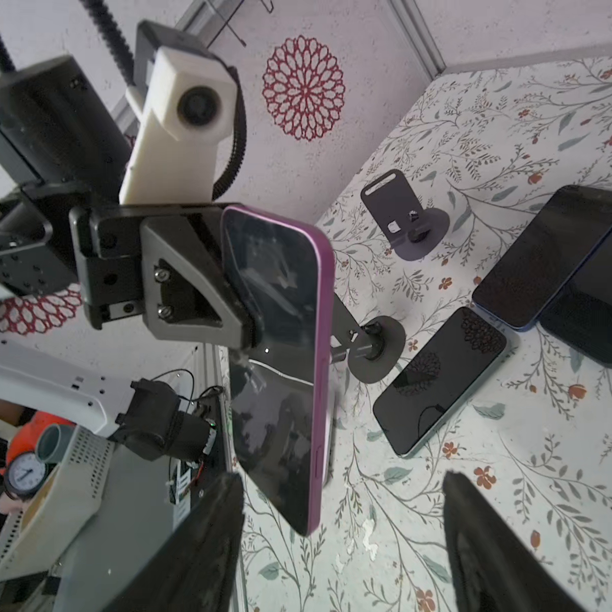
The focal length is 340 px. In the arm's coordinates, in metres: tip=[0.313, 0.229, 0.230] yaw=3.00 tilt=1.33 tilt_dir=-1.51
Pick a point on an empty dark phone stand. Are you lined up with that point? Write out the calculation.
Empty dark phone stand: at (368, 345)
Spot straight below the gripper: (558, 586)
Offset right in the image ≈ -0.104 m
Offset up in the image ≈ 0.205 m
Image right, in the arm's axes = (cos(yaw), sin(yaw)) = (cos(3.00), sin(3.00)) = (-0.990, 0.141)
Image up, in the arm's axes = (-sin(yaw), cos(yaw)) = (-0.141, -0.990)
Move = offset right × image right + offset up × image up = -0.104 × (-0.990, 0.141) + 0.205 × (-0.141, -0.990) = (0.074, -0.218) m
Goal = tip + move = (0.313, 0.229) + (0.074, -0.218) = (0.387, 0.011) m
Distance to move = √(0.074² + (-0.218)²) = 0.230 m
Lined up (within 0.02 m)? 0.230 ≥ 0.02, so no
